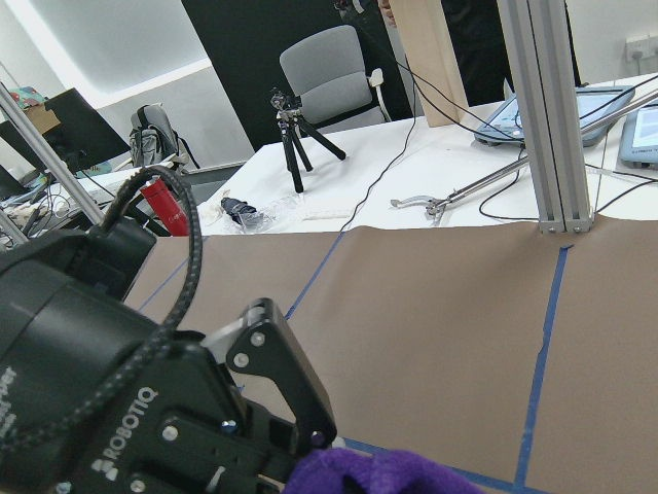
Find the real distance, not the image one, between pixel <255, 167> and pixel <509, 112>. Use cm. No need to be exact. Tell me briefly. The actual distance between pixel <255, 167> and pixel <509, 112> is close to 88 cm.
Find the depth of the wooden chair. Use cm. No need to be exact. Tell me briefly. The camera can't see the wooden chair from here.
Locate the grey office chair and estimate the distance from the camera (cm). <329, 67>, 248 cm
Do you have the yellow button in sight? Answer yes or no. no
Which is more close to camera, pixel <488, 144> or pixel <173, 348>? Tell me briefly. Weighing pixel <488, 144> against pixel <173, 348> for camera distance, the nearer is pixel <173, 348>.
